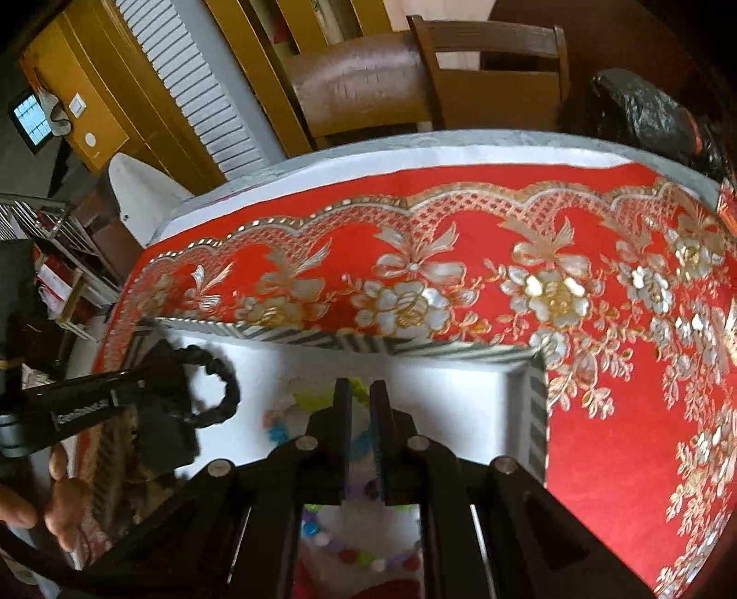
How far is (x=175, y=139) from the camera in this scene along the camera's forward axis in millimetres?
695

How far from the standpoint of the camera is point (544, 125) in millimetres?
470

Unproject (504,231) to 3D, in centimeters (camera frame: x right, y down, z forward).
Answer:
(12.0, -6.7, 19.8)

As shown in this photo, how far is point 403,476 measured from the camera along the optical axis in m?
0.071

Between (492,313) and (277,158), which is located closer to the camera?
(492,313)

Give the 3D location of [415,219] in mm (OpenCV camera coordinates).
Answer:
(51, -81, 227)

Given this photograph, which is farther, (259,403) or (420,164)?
(420,164)

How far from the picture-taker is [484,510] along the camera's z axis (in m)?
0.061

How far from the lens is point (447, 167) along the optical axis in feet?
0.842

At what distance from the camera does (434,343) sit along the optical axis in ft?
0.440

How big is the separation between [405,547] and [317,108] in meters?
0.861

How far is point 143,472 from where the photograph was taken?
0.516 feet

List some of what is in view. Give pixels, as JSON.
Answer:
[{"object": "bead necklace", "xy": [318, 399]}]

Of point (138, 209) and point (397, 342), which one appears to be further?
point (138, 209)

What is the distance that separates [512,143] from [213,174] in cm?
99.7

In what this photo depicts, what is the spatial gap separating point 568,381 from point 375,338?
12.4 centimetres

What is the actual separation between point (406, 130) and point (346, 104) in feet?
0.659

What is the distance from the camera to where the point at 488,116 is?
0.491 m
